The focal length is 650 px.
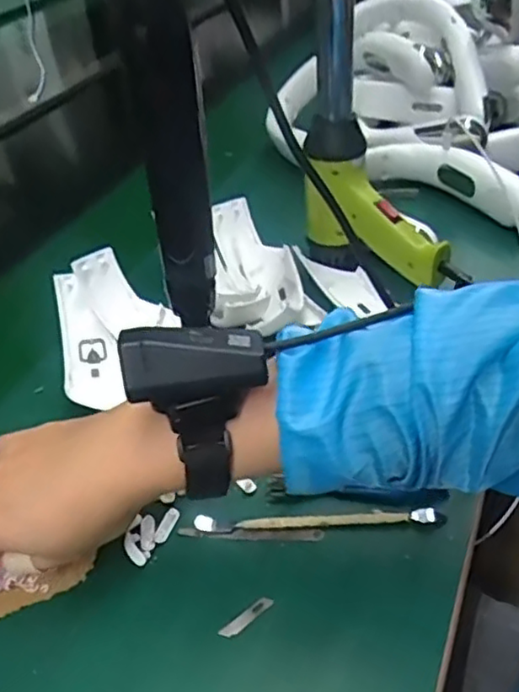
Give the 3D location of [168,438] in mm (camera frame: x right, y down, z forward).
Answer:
(-47, 49, 330)

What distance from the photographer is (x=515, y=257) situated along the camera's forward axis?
0.642 metres

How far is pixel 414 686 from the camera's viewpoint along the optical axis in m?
0.336

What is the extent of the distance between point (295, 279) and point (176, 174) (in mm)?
239

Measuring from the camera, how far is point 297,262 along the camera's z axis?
0.631 metres

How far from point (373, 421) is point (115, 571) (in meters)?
0.205

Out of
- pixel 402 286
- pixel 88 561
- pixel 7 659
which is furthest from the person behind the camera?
pixel 402 286

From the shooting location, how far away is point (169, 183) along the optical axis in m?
0.390

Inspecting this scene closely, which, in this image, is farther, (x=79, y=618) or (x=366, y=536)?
(x=366, y=536)

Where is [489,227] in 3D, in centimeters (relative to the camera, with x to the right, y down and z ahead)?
(23.8, -11.8, 68.3)

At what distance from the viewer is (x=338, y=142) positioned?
58.0cm

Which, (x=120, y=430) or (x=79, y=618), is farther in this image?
(x=79, y=618)

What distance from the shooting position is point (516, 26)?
72.4 centimetres

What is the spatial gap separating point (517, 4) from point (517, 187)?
193 mm

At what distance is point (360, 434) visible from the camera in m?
0.322

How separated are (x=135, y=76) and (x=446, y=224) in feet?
1.390

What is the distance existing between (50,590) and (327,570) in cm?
17.7

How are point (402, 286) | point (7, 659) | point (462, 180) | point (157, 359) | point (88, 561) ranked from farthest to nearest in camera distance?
point (462, 180)
point (402, 286)
point (88, 561)
point (7, 659)
point (157, 359)

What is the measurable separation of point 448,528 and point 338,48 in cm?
38.9

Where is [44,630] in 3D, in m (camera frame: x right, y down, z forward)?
(-0.130, 0.172, 0.374)

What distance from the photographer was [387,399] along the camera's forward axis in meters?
0.312

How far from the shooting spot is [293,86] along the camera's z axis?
83.9cm
